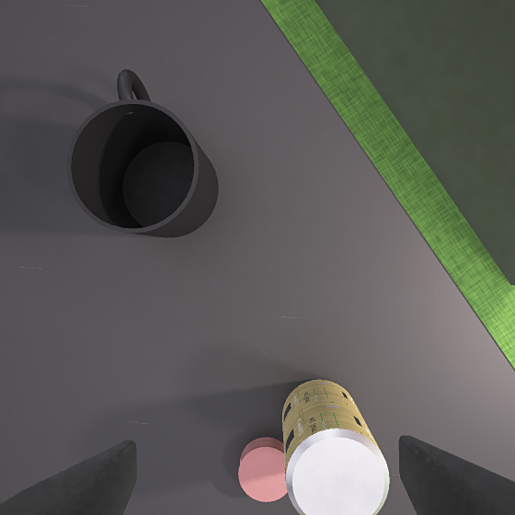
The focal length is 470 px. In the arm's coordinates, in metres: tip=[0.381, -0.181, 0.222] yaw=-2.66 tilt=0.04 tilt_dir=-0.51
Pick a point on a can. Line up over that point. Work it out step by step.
Can: pixel (331, 453)
Where the gripper would land: (271, 323)
Offset right in the picture ~ 0.037 m
Offset up in the picture ~ -0.063 m
Picture right, in the arm's axes = (cos(yaw), sin(yaw)) = (cos(-2.66), sin(-2.66)) = (-0.886, -0.463)
Picture up, in the arm's axes = (-sin(yaw), cos(yaw)) = (0.463, -0.886)
Move = offset right * picture right + offset up * picture up = 0.037 * (-0.886, -0.463) + (-0.063) * (0.463, -0.886) = (-0.062, 0.039) m
New position = tip + move = (0.381, -0.181) + (-0.062, 0.039) = (0.319, -0.142) m
Distance to move = sqrt((-0.062)**2 + 0.039**2) = 0.073 m
Lined up before moving (within 0.02 m)? 0.073 >= 0.02, so no
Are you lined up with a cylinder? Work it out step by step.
Cylinder: pixel (263, 470)
Where the gripper would land: (271, 323)
Offset right in the picture ~ -0.009 m
Offset up in the picture ~ -0.121 m
Picture right, in the arm's axes = (cos(yaw), sin(yaw)) = (cos(-2.66), sin(-2.66)) = (-0.886, -0.463)
Picture up, in the arm's axes = (-sin(yaw), cos(yaw)) = (0.463, -0.886)
Move = offset right * picture right + offset up * picture up = -0.009 * (-0.886, -0.463) + (-0.121) * (0.463, -0.886) = (-0.048, 0.111) m
New position = tip + move = (0.381, -0.181) + (-0.048, 0.111) = (0.333, -0.070) m
Distance to move = sqrt((-0.048)**2 + 0.111**2) = 0.121 m
Lined up (within 0.02 m)? 0.121 >= 0.02, so no
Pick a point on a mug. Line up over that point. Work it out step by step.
Mug: pixel (141, 167)
Where the gripper would land: (271, 323)
Offset right in the picture ~ -0.114 m
Offset up in the picture ~ 0.141 m
Picture right, in the arm's axes = (cos(yaw), sin(yaw)) = (cos(-2.66), sin(-2.66)) = (-0.886, -0.463)
Picture up, in the arm's axes = (-sin(yaw), cos(yaw)) = (0.463, -0.886)
Move = offset right * picture right + offset up * picture up = -0.114 * (-0.886, -0.463) + 0.141 * (0.463, -0.886) = (0.166, -0.072) m
New position = tip + move = (0.381, -0.181) + (0.166, -0.072) = (0.547, -0.253) m
Distance to move = sqrt(0.166**2 + (-0.072)**2) = 0.181 m
Lined up before moving (within 0.02 m)? 0.181 >= 0.02, so no
